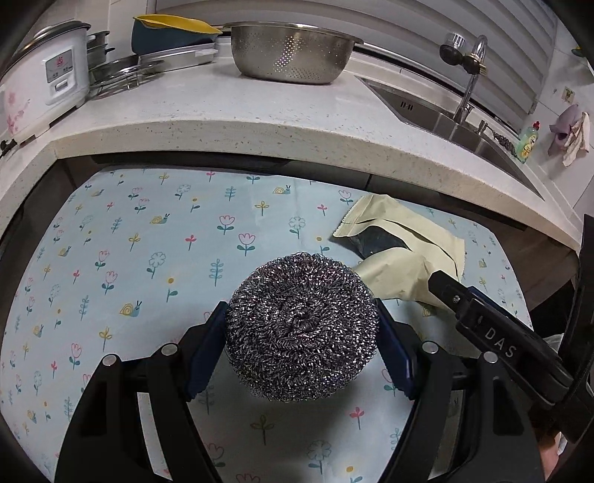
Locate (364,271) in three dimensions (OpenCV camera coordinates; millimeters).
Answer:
(48, 21, 160)

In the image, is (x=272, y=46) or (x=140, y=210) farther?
(x=272, y=46)

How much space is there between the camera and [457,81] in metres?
0.56

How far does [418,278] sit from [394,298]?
2.7 cm

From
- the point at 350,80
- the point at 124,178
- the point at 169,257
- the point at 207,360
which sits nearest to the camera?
the point at 207,360

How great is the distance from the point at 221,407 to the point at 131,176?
0.936 feet

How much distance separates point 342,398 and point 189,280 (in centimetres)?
14.5

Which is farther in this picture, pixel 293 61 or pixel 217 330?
pixel 293 61

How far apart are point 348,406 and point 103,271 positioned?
233 mm

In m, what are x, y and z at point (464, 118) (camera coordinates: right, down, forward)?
(0.578, -0.426, 0.548)

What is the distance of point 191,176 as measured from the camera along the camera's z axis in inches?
9.66

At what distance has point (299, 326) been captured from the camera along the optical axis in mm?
91

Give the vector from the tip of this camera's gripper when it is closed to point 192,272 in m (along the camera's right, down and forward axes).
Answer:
(-0.085, -0.010, 0.041)

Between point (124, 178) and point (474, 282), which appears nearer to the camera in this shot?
point (474, 282)

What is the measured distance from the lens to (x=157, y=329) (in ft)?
0.45

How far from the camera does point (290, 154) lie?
0.765ft

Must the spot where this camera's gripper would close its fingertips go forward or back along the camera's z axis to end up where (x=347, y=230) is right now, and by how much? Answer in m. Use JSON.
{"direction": "forward", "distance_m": 0.076}

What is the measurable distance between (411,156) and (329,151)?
0.315ft

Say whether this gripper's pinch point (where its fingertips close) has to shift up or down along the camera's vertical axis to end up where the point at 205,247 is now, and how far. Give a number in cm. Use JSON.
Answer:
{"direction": "up", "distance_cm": 3.0}

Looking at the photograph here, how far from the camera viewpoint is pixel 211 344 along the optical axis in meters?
0.08

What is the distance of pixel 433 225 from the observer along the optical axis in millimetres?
188

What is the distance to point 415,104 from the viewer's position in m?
0.58

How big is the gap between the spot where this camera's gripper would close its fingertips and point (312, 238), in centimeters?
9.1

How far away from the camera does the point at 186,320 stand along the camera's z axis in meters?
0.15

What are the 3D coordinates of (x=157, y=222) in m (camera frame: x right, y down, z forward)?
(-0.141, -0.019, 0.198)

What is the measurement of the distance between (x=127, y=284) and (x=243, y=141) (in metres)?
0.18

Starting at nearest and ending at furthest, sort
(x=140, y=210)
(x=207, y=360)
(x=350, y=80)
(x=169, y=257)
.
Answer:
(x=207, y=360)
(x=169, y=257)
(x=140, y=210)
(x=350, y=80)
